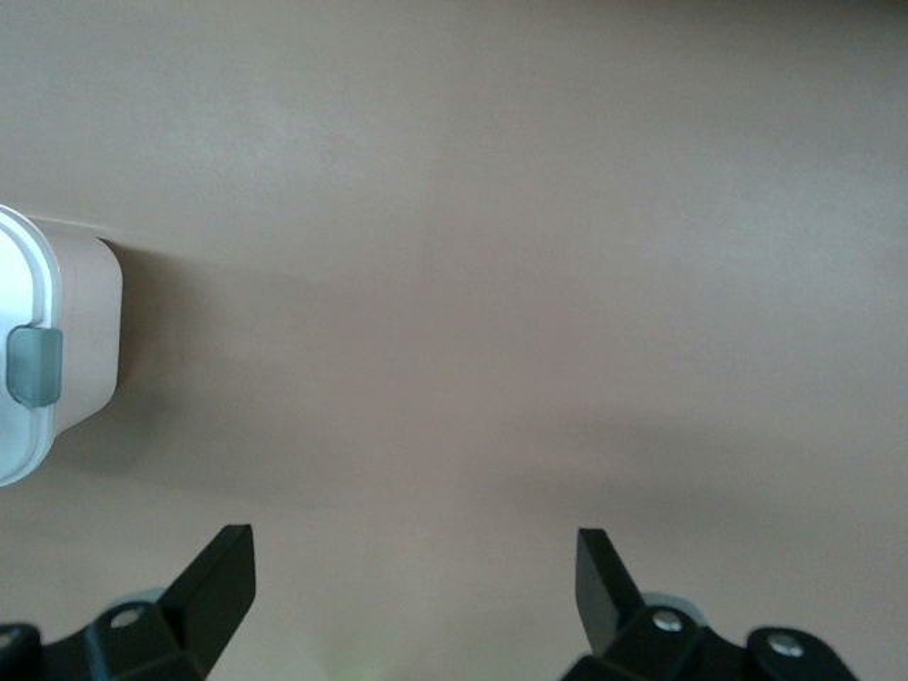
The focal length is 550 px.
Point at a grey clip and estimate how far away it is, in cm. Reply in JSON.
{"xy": [33, 366], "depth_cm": 43.3}
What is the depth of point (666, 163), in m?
0.560
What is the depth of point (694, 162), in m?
0.560
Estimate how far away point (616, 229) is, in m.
0.570
